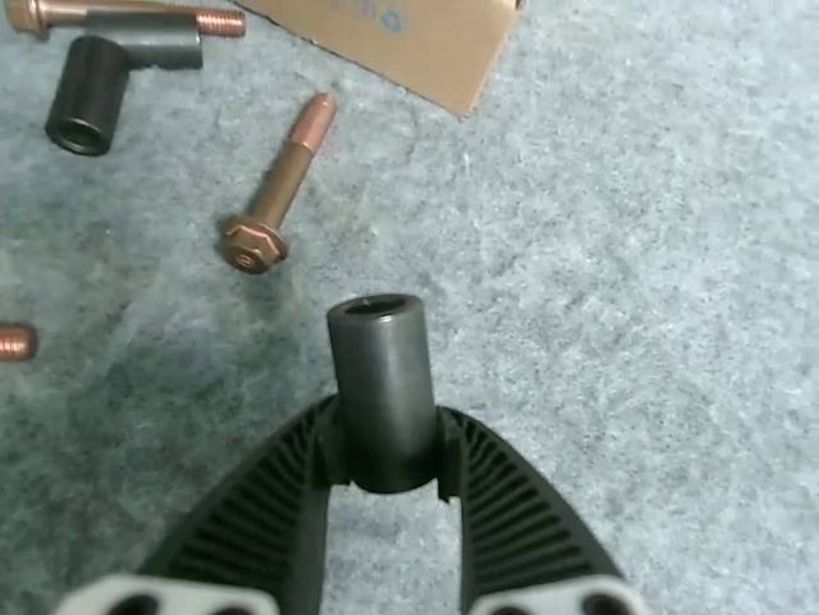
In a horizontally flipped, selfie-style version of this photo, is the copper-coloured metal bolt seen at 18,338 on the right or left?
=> right
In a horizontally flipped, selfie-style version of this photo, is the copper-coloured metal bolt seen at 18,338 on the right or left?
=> right
